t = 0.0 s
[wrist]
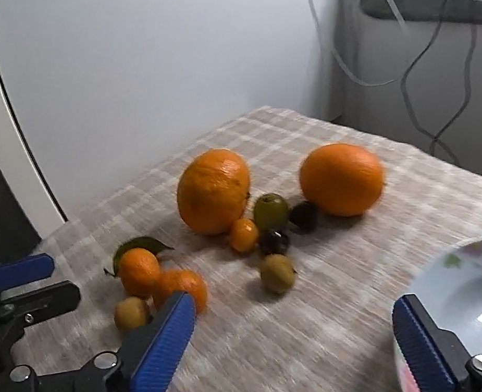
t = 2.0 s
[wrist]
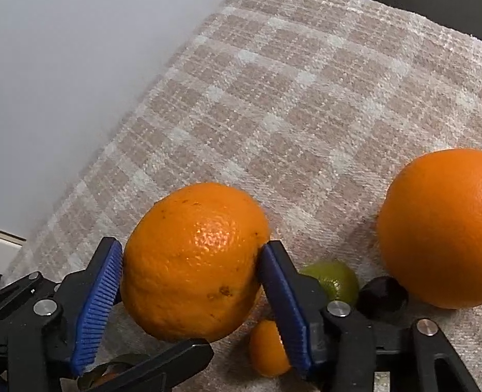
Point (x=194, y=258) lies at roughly 109mm from the camera.
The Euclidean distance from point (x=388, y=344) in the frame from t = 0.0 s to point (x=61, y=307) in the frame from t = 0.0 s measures 200mm.
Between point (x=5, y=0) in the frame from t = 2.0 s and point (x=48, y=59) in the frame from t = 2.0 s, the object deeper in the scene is point (x=48, y=59) in the frame from t = 2.0 s.
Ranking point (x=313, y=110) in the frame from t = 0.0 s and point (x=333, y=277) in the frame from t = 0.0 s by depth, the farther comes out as point (x=313, y=110) in the frame from t = 0.0 s.
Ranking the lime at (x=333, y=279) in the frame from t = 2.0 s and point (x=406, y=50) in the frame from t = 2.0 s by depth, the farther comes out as point (x=406, y=50) in the frame from t = 2.0 s.
